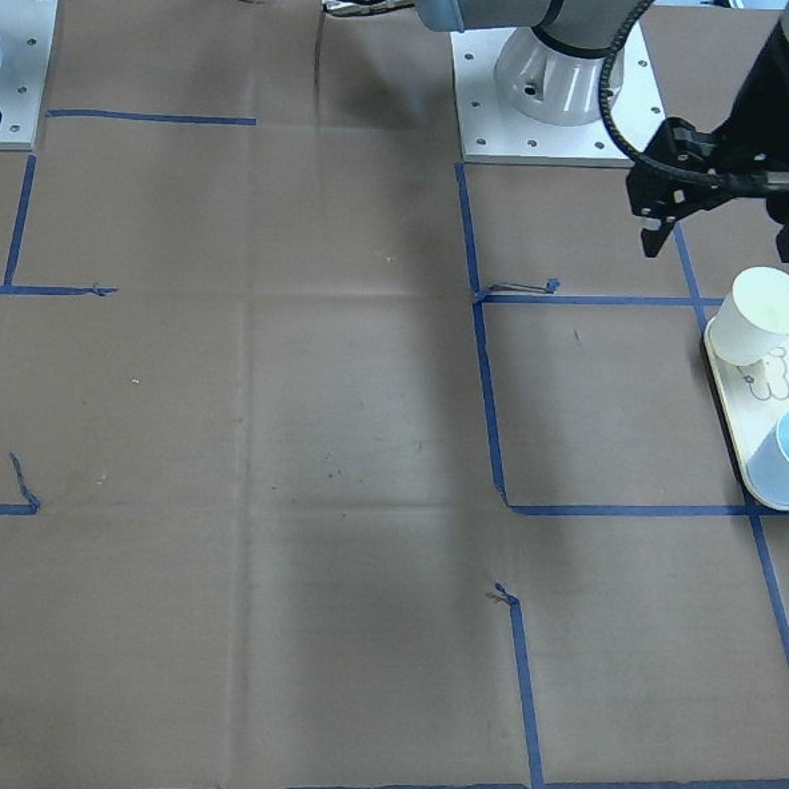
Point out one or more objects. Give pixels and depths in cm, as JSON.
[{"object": "white plastic cup", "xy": [761, 307], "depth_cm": 94.3}, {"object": "black corrugated cable conduit", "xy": [646, 166], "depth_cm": 55.6}]
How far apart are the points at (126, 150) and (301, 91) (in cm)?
22.6
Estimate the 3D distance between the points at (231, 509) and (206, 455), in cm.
5.8
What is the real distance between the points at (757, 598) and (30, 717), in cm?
63.8
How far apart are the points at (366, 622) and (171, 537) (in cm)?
18.9
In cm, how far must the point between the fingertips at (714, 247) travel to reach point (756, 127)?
12.9
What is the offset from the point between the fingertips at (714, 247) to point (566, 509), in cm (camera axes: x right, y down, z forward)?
-3.2, 21.1, 25.1
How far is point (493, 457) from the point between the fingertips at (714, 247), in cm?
33.7
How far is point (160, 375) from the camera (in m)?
0.919
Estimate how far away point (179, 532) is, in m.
0.839
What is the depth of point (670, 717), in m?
0.777
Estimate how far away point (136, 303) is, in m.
0.963
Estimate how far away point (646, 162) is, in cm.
55.6
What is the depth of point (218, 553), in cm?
83.2
